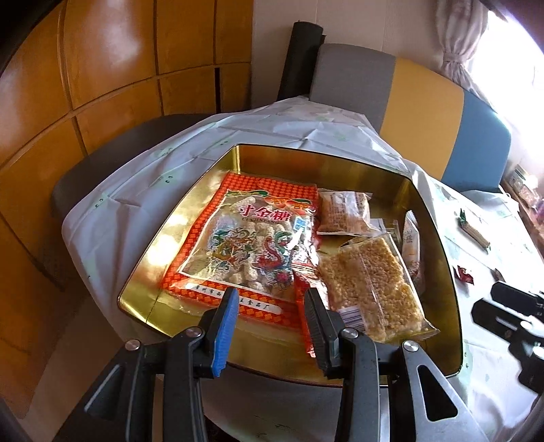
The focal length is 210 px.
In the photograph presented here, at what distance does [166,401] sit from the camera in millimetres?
40

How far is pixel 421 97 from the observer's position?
0.58m

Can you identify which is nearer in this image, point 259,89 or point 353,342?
point 353,342

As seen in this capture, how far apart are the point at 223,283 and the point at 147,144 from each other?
473 mm

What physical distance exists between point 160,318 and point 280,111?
672 mm

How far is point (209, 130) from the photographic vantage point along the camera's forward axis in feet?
1.49

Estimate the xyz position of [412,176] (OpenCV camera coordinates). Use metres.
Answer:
(0.279, -0.118, 0.326)

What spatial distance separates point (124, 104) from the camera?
19.76 inches

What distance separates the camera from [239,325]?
0.529 feet

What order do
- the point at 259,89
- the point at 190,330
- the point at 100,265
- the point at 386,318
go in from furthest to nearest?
the point at 259,89 > the point at 100,265 > the point at 386,318 > the point at 190,330

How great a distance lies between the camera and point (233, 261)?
192 mm

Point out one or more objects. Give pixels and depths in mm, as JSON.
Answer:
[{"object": "red bag", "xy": [252, 238], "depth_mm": 210}, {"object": "puffed-rice pack", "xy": [371, 282], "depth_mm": 157}, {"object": "gold tin", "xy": [435, 240], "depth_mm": 174}]

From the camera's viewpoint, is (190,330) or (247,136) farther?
(247,136)

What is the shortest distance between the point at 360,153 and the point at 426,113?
0.66 m

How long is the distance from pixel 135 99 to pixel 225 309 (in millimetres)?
854

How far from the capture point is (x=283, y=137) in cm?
41.9

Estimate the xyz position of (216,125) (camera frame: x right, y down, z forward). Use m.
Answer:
(-0.139, -0.290, 0.475)

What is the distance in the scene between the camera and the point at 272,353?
0.486ft
